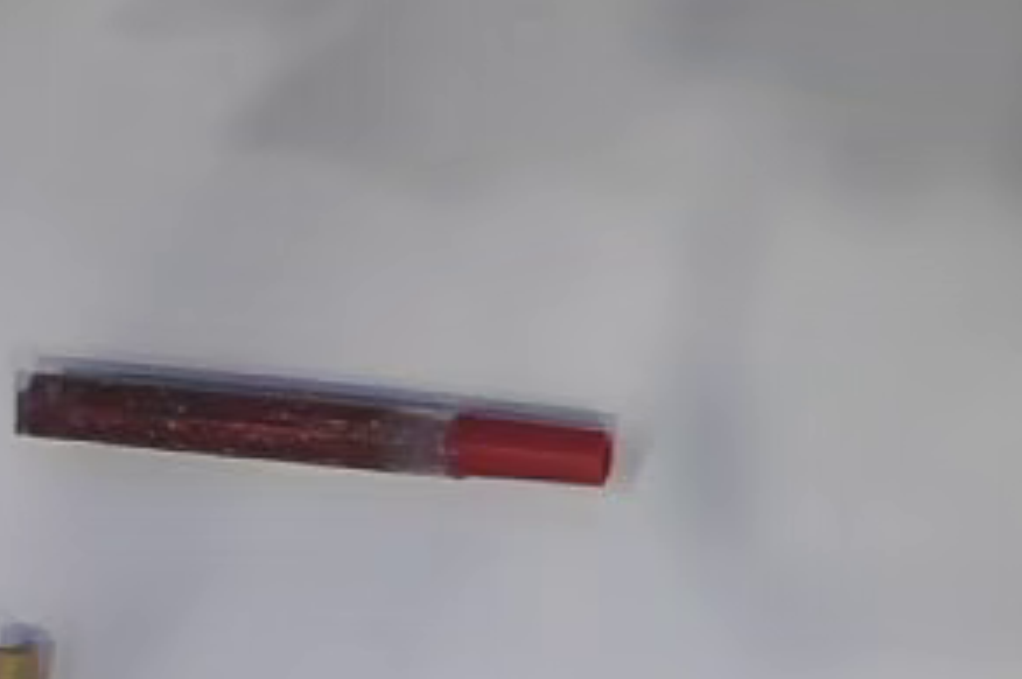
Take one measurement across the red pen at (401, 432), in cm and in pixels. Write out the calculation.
Real size ~ 12.9 cm
Edges: (19, 394), (618, 454)
Size in the image = sqrt((618 - 19)**2 + (454 - 394)**2) = 602 px
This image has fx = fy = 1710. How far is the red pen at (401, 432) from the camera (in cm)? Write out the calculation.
Depth = focal length * real size / size in the image = 1710 * 12.9 / 602 = 36.6 cm
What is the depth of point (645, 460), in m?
0.36
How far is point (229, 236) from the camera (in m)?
0.37
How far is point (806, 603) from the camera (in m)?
0.35
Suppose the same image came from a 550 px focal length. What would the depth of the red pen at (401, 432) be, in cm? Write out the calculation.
Depth = focal length * real size / size in the image = 550 * 12.9 / 602 = 11.8 cm
